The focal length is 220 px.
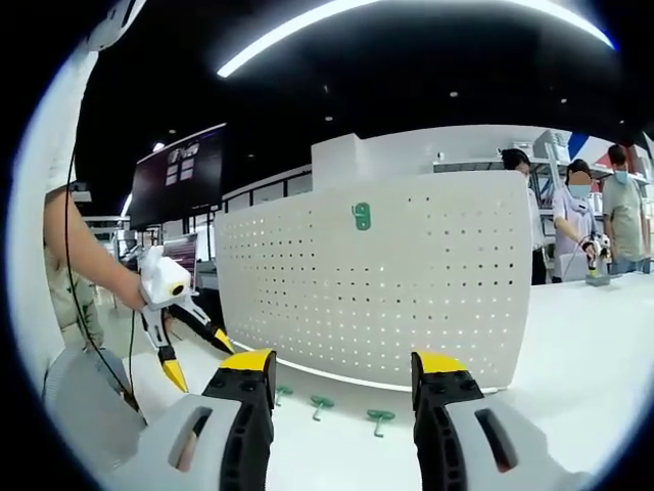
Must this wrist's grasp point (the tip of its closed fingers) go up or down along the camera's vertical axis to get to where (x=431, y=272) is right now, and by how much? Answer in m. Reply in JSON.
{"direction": "up", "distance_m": 0.023}

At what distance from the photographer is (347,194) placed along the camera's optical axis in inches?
13.98

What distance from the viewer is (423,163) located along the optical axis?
2.514 m

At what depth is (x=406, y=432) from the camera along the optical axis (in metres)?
0.220

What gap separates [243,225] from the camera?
47.9 cm

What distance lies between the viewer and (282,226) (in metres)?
0.423

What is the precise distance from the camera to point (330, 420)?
10.42 inches

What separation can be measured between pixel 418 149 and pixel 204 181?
104.94 inches

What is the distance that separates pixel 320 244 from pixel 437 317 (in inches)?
9.23

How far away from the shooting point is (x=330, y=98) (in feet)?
7.098

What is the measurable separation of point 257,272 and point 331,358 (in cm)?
24.9

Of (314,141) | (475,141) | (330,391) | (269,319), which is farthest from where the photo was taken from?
(314,141)

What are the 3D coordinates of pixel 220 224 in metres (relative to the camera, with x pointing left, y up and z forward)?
(0.328, 0.073, 0.530)

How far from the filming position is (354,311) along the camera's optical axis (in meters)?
0.364

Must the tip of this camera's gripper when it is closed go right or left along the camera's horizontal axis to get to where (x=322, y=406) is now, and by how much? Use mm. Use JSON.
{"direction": "left", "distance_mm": 40}

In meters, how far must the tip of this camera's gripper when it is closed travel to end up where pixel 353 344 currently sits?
0.267

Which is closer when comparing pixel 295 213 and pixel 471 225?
pixel 471 225

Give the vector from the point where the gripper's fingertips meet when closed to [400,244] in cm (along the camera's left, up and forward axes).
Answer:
(-8.2, 6.5, 19.4)

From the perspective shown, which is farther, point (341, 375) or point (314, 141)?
point (314, 141)

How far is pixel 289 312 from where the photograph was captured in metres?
0.430

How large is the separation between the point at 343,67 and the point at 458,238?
7.754ft

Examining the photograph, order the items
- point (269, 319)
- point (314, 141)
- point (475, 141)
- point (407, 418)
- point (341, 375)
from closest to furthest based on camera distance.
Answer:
point (407, 418) < point (341, 375) < point (269, 319) < point (475, 141) < point (314, 141)

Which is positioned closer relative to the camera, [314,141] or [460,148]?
[460,148]

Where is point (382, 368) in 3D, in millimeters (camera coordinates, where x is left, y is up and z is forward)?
(-79, -213, 346)

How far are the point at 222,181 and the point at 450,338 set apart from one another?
2.623ft

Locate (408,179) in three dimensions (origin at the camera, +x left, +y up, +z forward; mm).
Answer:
(-106, 110, 309)

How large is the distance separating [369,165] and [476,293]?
2.904 m
